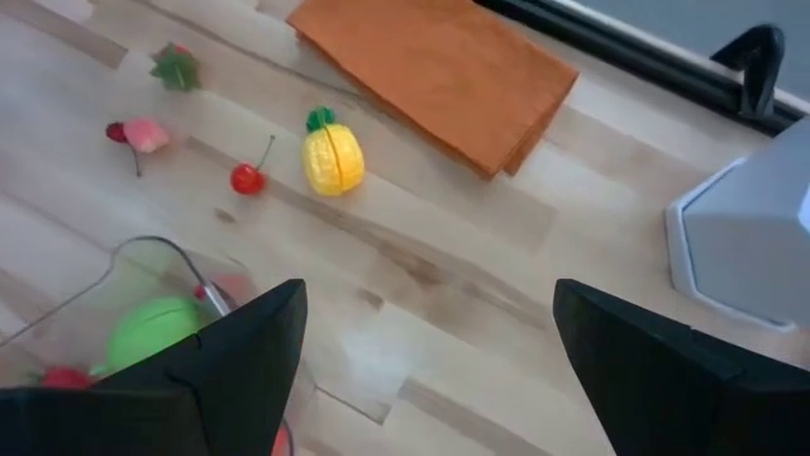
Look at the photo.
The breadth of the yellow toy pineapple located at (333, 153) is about 44 millimetres.
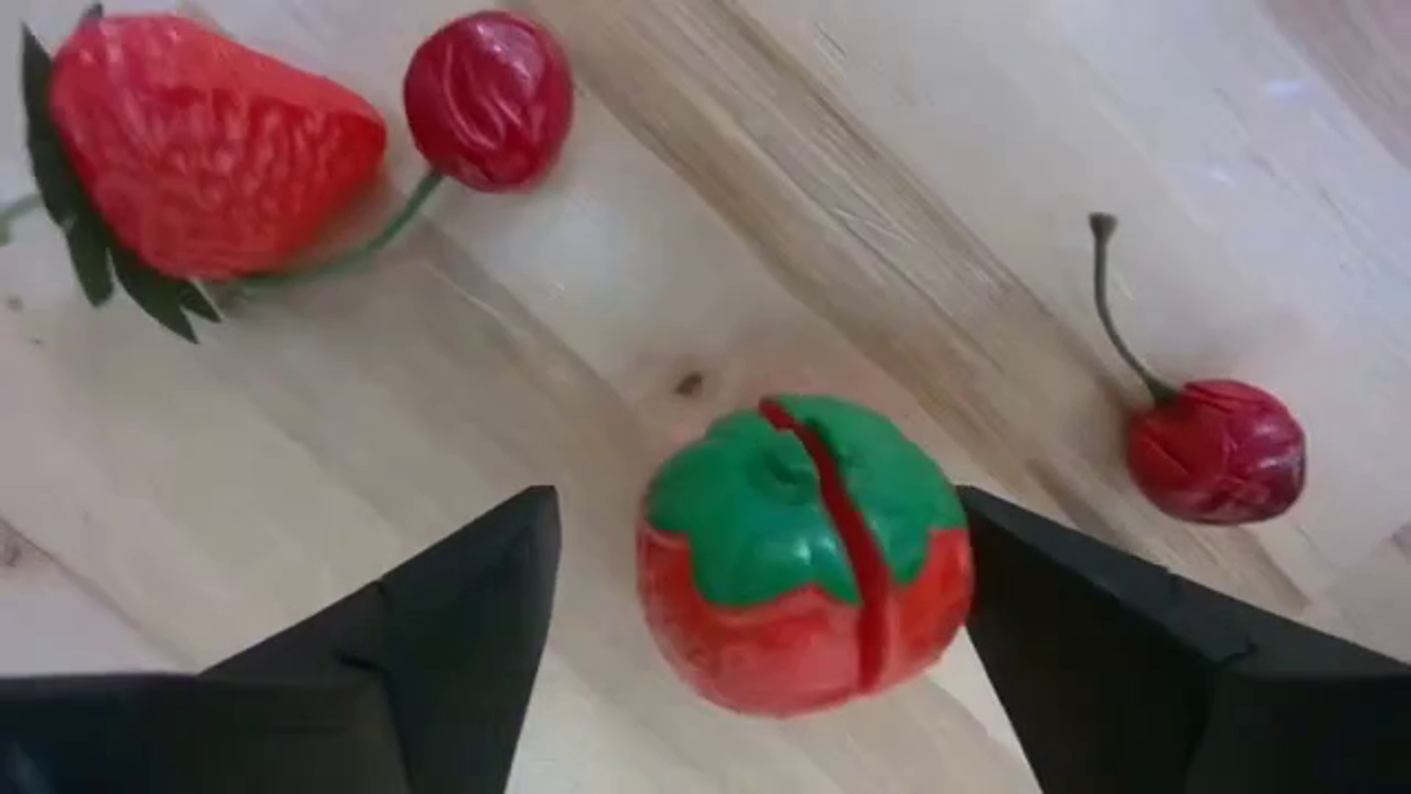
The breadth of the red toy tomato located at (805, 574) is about 41 millimetres.
